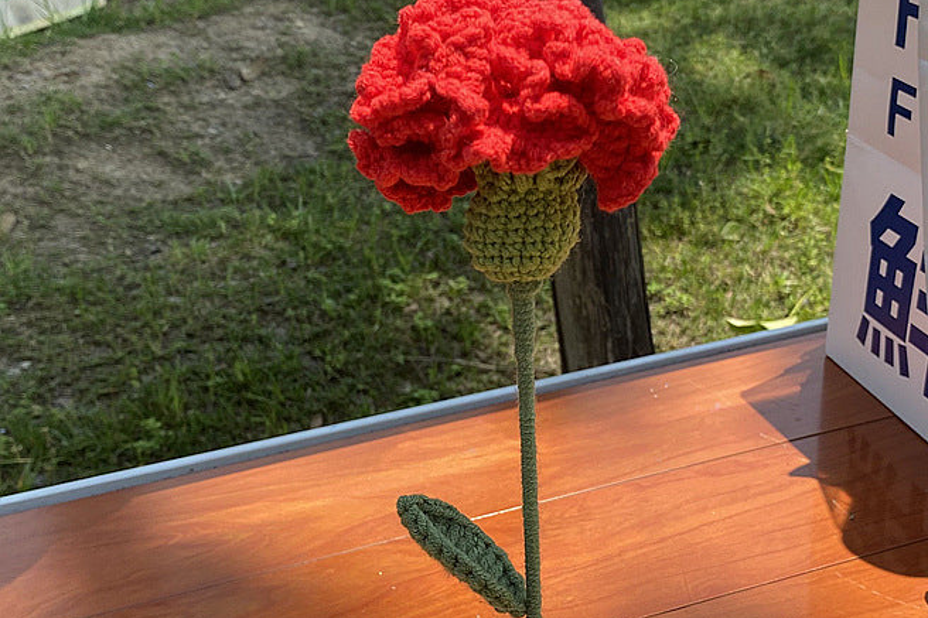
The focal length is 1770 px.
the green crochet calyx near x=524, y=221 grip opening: 1.5 in
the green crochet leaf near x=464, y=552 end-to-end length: 2.1 in
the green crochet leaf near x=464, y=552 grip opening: 0.7 in
